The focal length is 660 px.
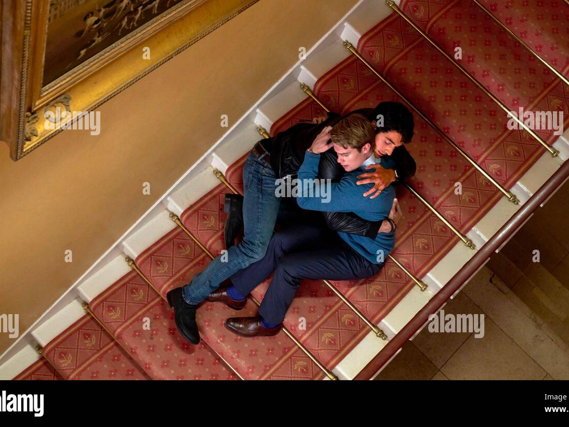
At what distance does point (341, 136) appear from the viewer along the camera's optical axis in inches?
123

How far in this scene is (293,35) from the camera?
4.02 m

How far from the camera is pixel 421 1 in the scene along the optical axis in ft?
13.7

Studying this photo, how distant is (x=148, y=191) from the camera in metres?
4.00

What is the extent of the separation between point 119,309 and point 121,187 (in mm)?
848

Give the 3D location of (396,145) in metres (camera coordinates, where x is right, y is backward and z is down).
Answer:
(0.56, -3.26, -0.34)

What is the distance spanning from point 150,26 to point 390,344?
6.59 feet

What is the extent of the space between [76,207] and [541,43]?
9.61ft

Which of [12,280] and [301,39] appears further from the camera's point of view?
[301,39]

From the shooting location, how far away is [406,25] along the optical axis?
4.20 m

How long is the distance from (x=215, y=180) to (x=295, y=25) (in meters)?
1.09

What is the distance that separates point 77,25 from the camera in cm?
212

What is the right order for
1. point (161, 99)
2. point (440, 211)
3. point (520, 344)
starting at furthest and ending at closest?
point (520, 344)
point (440, 211)
point (161, 99)

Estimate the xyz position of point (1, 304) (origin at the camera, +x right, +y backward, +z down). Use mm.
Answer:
(-1448, -3407, 465)

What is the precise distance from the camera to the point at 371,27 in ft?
13.8

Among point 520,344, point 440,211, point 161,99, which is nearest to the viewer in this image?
point 161,99

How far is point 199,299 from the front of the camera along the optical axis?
12.4 ft

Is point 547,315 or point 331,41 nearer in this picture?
point 331,41

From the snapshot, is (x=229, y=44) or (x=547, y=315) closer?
(x=229, y=44)

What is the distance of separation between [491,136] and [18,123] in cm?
279

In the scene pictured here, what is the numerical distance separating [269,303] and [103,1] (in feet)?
6.70

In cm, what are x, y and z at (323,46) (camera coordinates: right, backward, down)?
(25, -428, -109)

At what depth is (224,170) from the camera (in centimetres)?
420
